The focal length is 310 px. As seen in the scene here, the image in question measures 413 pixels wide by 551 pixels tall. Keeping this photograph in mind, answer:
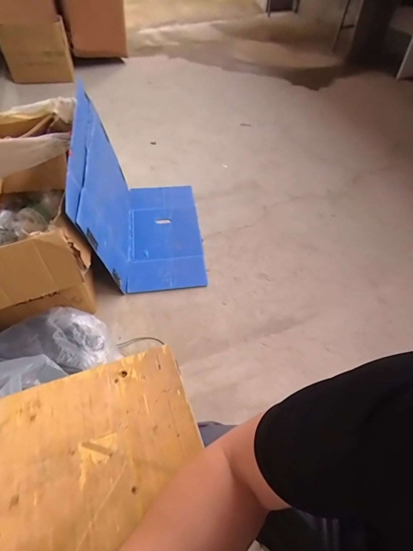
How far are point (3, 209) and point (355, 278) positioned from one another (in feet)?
5.475

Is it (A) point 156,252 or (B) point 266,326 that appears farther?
(A) point 156,252

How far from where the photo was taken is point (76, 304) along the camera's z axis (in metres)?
1.266

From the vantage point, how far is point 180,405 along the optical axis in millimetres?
479

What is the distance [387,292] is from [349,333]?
1.135 feet

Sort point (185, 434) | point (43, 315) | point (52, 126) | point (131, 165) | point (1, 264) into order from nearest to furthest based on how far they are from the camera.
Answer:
1. point (185, 434)
2. point (1, 264)
3. point (43, 315)
4. point (52, 126)
5. point (131, 165)

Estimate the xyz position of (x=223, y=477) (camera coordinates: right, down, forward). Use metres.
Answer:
(0.019, 0.227, 0.349)

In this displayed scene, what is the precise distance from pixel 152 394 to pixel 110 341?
68.6 cm

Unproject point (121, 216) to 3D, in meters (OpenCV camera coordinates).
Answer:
(-0.448, -0.310, 1.629)

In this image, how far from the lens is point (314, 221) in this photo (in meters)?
1.829

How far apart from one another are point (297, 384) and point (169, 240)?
0.974m

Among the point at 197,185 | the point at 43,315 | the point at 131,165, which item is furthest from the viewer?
the point at 131,165

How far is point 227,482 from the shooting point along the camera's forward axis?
1.134ft

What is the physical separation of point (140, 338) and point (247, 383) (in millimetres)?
488

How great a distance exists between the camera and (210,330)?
1354 millimetres

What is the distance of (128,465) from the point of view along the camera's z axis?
1.413 feet

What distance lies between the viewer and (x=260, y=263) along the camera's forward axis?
1.578m

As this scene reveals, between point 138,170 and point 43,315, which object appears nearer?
point 43,315

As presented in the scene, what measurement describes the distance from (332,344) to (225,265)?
24.41 inches

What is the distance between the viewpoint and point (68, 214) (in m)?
1.055

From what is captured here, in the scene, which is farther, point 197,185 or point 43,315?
point 197,185

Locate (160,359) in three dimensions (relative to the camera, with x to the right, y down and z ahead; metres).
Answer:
(-0.078, 0.143, 0.527)

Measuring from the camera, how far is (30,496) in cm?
40.9
